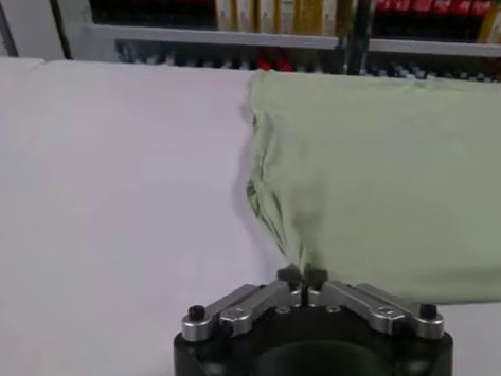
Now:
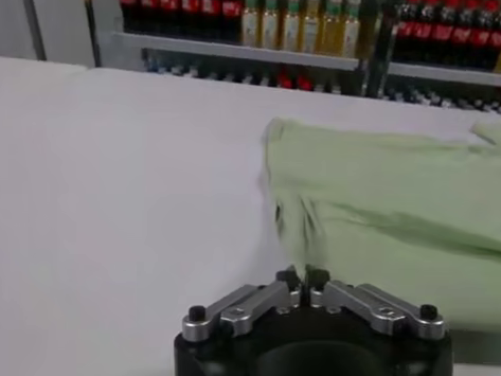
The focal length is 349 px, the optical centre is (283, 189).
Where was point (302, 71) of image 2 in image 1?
[282, 53]
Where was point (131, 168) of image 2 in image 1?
[89, 167]
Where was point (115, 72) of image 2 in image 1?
[76, 66]
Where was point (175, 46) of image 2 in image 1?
[148, 35]
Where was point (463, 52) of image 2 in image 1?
[445, 23]
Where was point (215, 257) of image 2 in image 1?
[175, 256]
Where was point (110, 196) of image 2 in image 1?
[64, 198]
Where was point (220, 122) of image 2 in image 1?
[186, 111]
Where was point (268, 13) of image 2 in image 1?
out of view
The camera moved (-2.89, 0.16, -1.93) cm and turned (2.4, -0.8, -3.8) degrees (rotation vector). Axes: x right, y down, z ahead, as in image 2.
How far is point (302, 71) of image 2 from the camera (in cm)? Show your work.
Match in image 1: (282, 53)
Lens distortion: small
Corrected for the turn = (282, 53) rotated by (-2.4, 0.8, 3.8) degrees = (295, 70)
Parallax in x = 295 - 302 = -7 px, too small to triangulate
Depth by eye ~ 148.0 cm
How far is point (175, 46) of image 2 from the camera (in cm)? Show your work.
Match in image 1: (148, 35)
Lens distortion: small
Corrected for the turn = (148, 35) rotated by (-2.4, 0.8, 3.8) degrees = (166, 45)
Parallax in x = 166 - 175 = -9 px, too small to triangulate
Depth by eye ~ 124.6 cm
